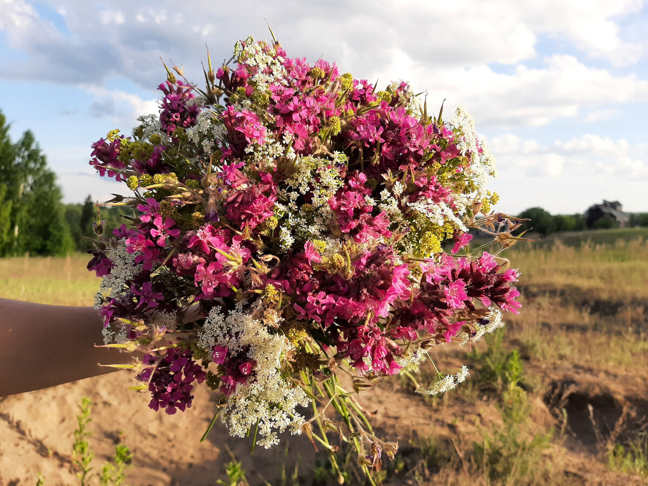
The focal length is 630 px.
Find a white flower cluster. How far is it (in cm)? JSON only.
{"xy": [265, 383], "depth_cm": 46.7}
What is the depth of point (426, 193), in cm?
48.5
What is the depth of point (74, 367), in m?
0.650
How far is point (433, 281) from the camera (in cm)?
46.4
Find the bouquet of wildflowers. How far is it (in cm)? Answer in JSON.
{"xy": [295, 242], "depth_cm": 46.8}
